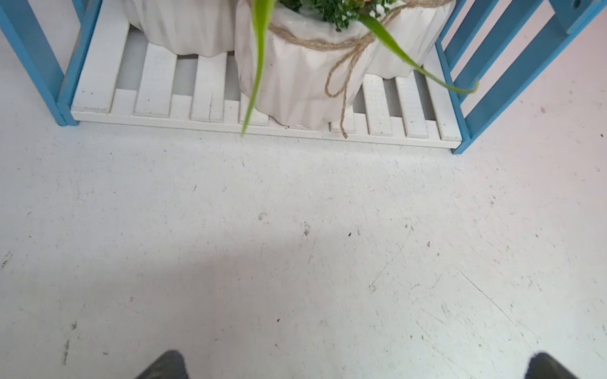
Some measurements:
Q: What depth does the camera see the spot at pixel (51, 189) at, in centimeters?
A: approx. 22.1 centimeters
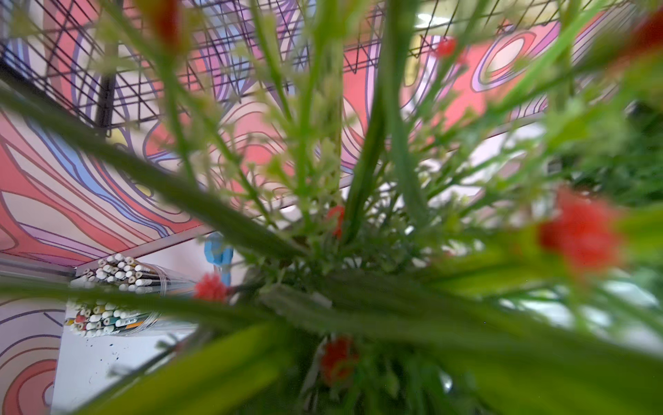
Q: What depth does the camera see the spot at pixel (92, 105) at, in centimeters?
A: approx. 27.0 centimeters
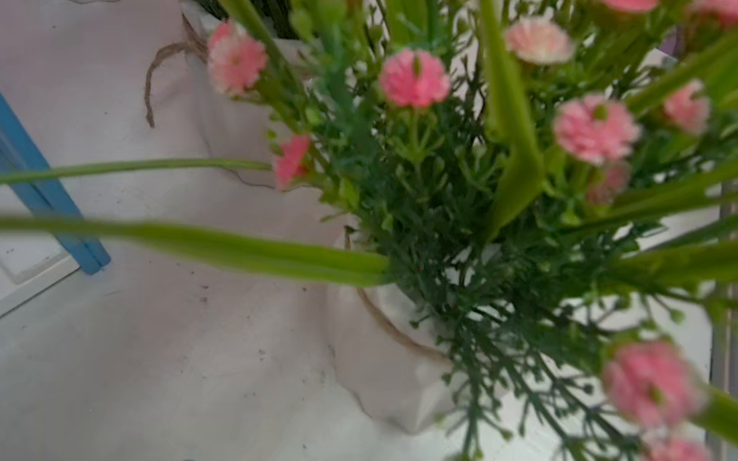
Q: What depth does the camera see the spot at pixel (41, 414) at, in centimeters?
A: approx. 16.2 centimeters
